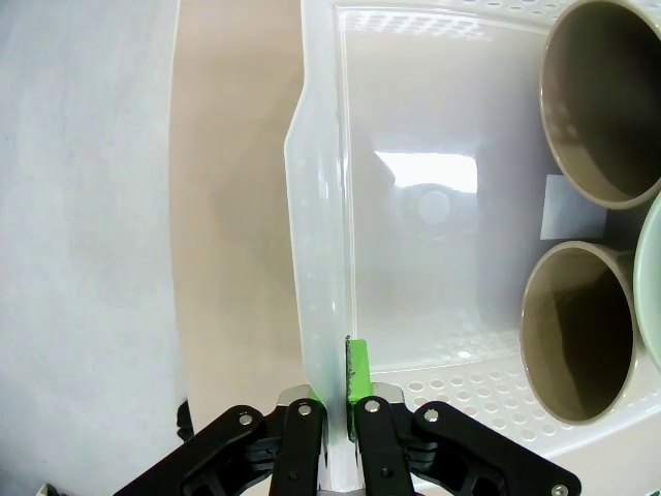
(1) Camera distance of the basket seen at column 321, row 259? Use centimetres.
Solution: The depth is 10.1 centimetres.
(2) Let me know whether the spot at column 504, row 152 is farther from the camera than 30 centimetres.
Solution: No.
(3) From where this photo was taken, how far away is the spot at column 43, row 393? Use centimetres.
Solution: Estimated at 144.6 centimetres.
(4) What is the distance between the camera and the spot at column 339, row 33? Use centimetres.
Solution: Roughly 15.2 centimetres.
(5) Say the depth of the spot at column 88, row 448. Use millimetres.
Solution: Estimated at 1562 millimetres.
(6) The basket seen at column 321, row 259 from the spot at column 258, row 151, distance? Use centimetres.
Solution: Close to 10.2 centimetres.
